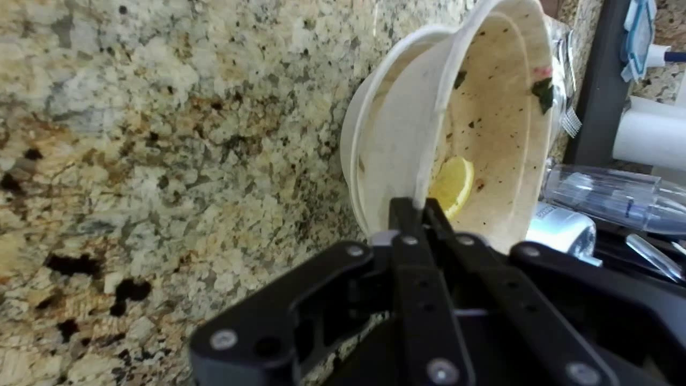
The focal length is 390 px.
From where the camera sits, does pixel (x=2, y=314) lie nearer than pixel (x=668, y=93)? Format: JSON
=> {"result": true}
If you measured straight from pixel (x=243, y=220) to pixel (x=380, y=68) with a ruler, what would you get? (in millimetres) Format: JSON
=> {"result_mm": 161}
What is the depth separation between pixel (x=318, y=283) and pixel (x=380, y=68), the farther of the two? (in millimetres) Format: JSON
=> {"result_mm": 198}
I'd like the distance from the camera to pixel (x=243, y=220). (in millimetres) Format: JSON
=> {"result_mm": 315}
Quick one: depth of pixel (x=496, y=175)? (in millimetres) Format: JSON
=> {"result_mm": 281}
I'd like the distance from the camera to pixel (x=218, y=128). (in millimetres) Format: JSON
=> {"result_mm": 280}
